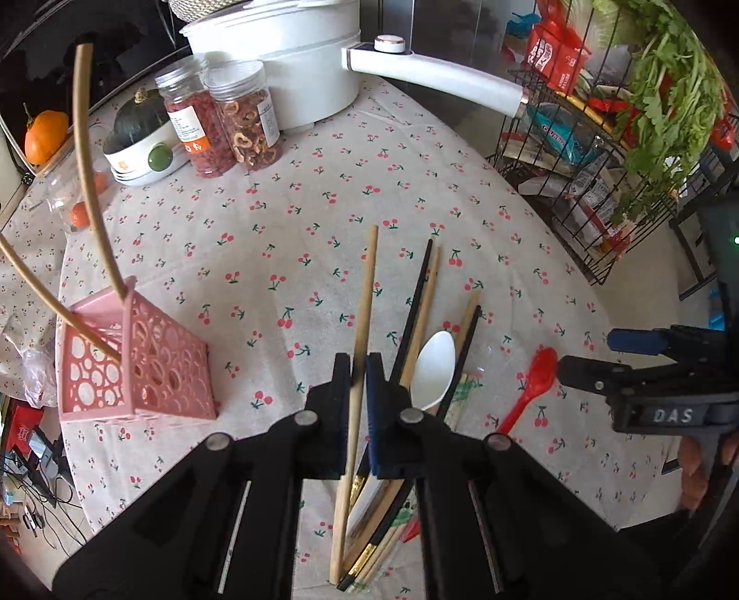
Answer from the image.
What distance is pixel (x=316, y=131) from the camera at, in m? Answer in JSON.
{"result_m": 0.320}
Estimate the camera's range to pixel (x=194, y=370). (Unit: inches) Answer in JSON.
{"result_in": 6.9}
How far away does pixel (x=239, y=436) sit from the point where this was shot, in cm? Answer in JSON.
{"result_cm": 17.4}
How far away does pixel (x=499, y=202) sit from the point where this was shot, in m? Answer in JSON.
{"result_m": 0.263}
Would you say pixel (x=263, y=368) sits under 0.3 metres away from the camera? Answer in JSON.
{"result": true}
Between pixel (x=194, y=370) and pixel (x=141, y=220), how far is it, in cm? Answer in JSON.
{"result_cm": 22.2}
